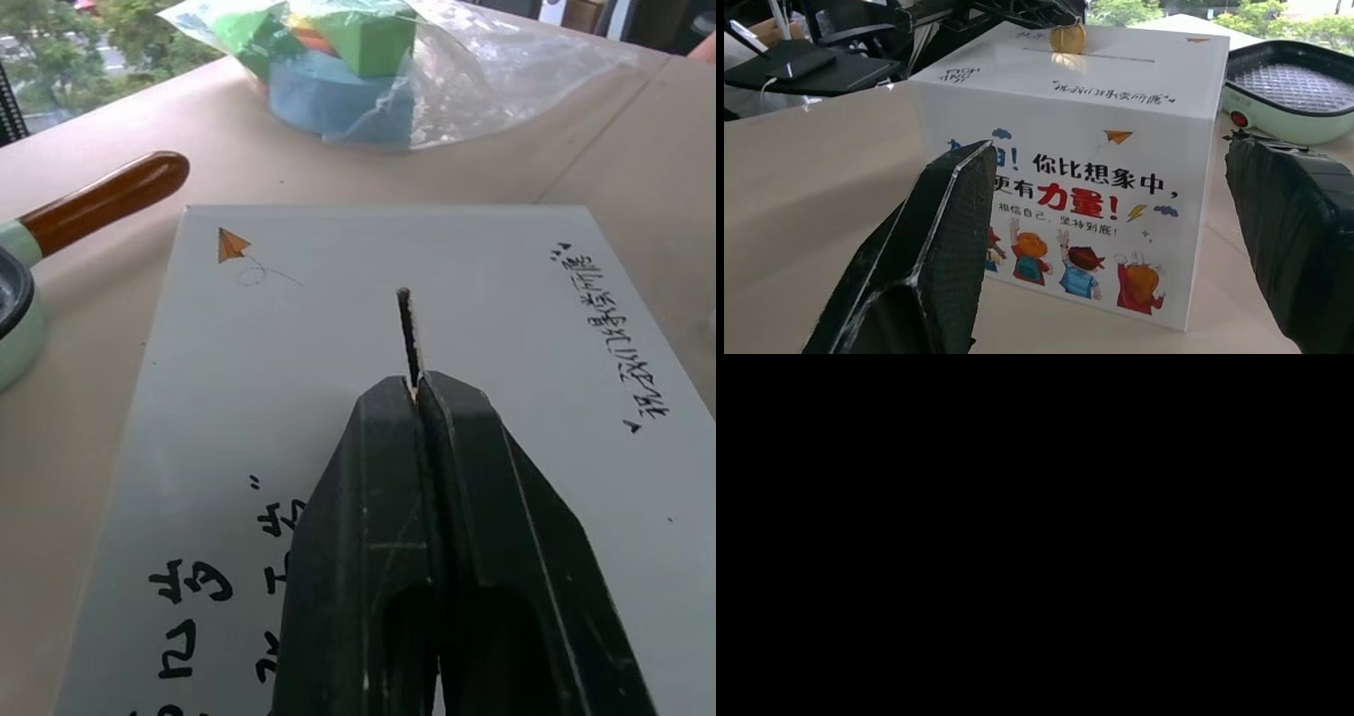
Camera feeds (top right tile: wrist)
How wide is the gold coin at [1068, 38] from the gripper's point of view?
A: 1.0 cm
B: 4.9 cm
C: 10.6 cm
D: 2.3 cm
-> D
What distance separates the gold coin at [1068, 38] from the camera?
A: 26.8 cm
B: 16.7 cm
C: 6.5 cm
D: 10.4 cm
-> A
